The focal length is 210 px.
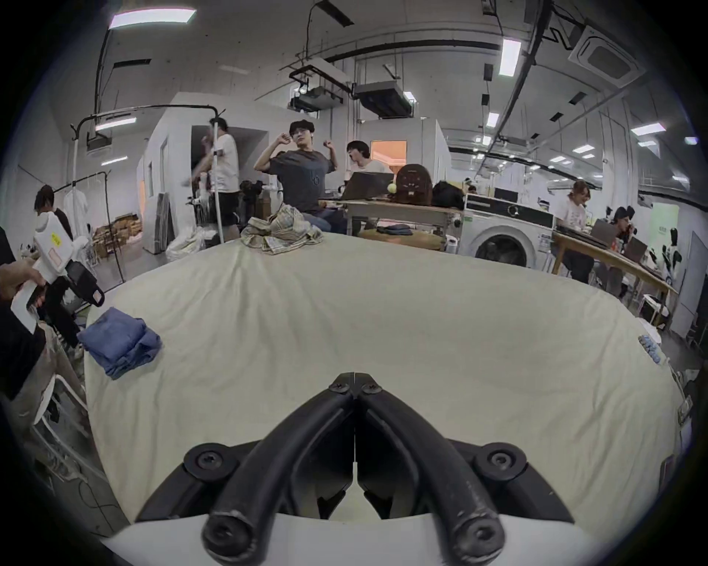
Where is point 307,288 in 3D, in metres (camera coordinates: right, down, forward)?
(-0.112, 0.012, 0.498)

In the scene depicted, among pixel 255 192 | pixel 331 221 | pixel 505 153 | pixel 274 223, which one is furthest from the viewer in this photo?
pixel 505 153

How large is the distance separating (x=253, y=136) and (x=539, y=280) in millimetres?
5667

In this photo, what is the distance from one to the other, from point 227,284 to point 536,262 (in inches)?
60.35

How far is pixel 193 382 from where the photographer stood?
8.82 inches

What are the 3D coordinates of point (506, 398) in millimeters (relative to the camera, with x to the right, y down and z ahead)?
(210, 158, 209)

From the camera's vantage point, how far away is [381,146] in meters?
5.30

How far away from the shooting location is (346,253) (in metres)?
0.77

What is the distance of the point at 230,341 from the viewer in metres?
0.31

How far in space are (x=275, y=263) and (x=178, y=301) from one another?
32.4cm

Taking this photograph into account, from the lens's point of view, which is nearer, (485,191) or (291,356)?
(291,356)

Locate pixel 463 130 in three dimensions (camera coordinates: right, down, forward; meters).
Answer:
(3.759, -5.215, 5.281)

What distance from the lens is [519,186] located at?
16.819 ft

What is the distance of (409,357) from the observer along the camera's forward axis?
0.30m

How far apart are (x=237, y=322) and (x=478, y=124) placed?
8.28 meters

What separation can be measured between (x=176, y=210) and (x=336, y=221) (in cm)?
305.5

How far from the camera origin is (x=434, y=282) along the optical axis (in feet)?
1.82

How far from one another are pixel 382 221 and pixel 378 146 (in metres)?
4.84

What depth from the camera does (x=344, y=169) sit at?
213.33 inches

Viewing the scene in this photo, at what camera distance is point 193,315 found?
1.198ft

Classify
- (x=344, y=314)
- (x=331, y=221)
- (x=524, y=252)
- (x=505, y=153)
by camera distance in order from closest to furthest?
(x=344, y=314), (x=524, y=252), (x=331, y=221), (x=505, y=153)

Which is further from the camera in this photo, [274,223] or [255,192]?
[255,192]

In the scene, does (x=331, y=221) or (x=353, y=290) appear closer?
(x=353, y=290)
